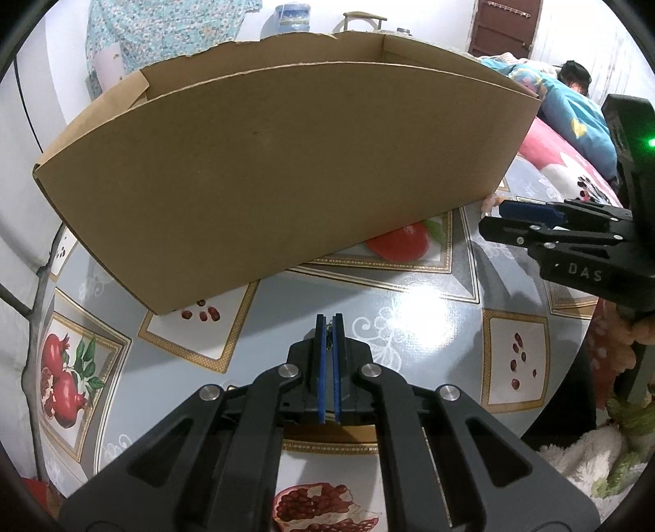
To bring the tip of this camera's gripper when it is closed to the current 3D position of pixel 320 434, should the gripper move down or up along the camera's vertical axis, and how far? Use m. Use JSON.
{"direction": "down", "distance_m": 0.047}

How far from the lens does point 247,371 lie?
0.114 m

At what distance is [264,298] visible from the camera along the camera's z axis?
0.455 ft

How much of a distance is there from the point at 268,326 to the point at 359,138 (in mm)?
102

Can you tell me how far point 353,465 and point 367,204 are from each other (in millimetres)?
134

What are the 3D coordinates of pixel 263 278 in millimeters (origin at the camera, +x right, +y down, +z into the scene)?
(-39, 10, 146)

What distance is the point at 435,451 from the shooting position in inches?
2.17

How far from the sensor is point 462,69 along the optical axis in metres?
0.161

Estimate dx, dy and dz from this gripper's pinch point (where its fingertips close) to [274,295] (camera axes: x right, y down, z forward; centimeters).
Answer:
(-3.1, -1.5, 0.9)

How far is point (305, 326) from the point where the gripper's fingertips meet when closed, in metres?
0.013

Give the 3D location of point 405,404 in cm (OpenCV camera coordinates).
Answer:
(2.2, 4.1, 6.2)

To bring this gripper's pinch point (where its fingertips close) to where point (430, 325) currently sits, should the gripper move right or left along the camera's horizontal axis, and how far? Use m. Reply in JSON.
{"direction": "right", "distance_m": 0.057}

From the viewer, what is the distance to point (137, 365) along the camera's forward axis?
10.7 cm

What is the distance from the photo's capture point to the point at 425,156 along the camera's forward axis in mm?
116

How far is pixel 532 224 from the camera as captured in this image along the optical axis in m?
0.121

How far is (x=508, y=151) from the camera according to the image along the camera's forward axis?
0.147 m

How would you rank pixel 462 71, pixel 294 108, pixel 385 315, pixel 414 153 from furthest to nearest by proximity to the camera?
pixel 462 71 → pixel 385 315 → pixel 414 153 → pixel 294 108

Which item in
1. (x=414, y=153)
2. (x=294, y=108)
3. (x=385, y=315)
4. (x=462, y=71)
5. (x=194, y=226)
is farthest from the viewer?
(x=462, y=71)

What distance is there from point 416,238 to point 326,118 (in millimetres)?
115

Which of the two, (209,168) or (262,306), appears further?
(262,306)

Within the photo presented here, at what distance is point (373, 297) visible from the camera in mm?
142

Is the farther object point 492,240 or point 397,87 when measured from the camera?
point 492,240

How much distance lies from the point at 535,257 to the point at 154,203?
0.187 metres

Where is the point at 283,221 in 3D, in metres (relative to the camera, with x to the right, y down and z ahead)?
(-0.021, -0.018, 0.112)

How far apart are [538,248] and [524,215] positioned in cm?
7.0

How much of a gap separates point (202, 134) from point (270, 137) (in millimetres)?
23

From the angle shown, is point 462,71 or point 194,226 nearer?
point 194,226
